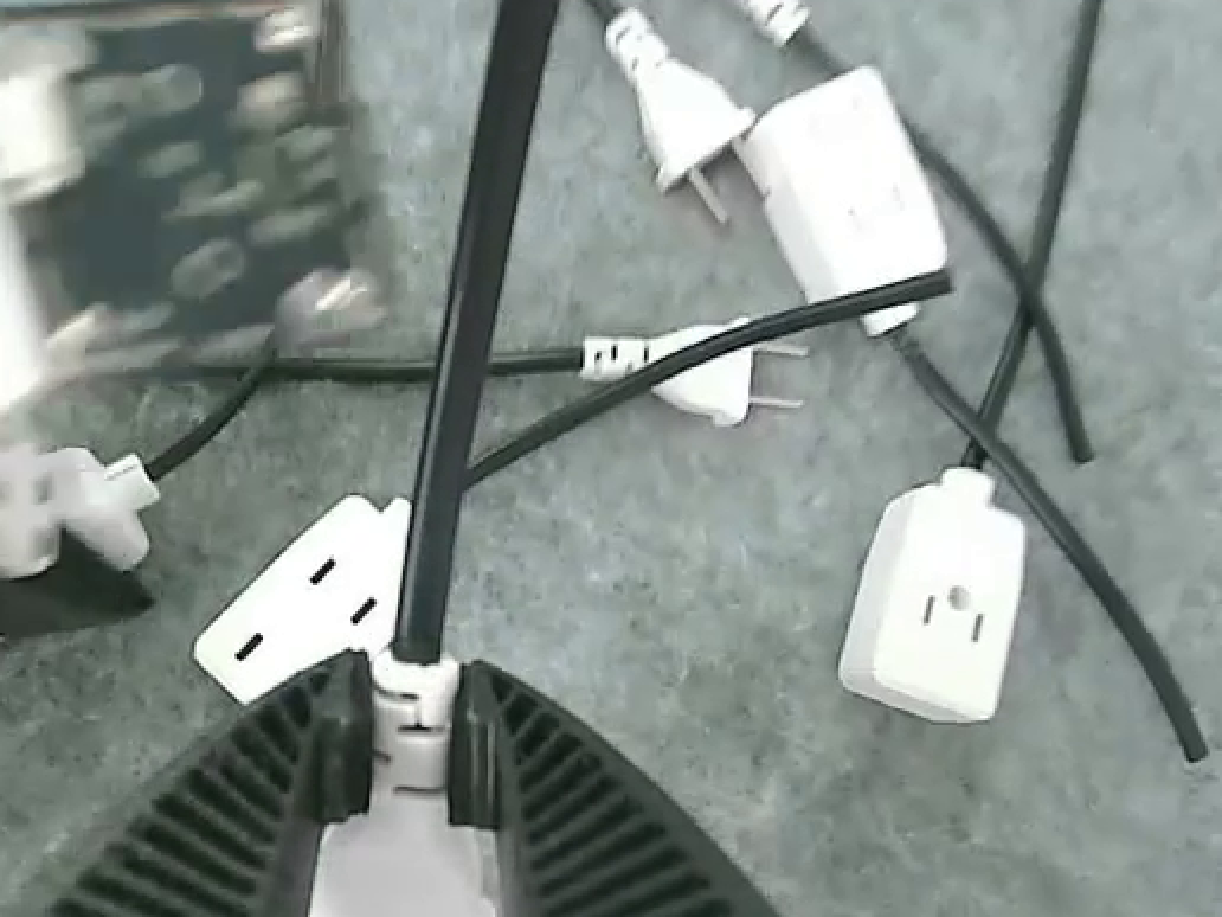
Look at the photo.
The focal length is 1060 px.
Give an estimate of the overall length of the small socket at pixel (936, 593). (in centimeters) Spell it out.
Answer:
Six centimetres
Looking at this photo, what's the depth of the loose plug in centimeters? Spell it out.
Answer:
Twenty-four centimetres
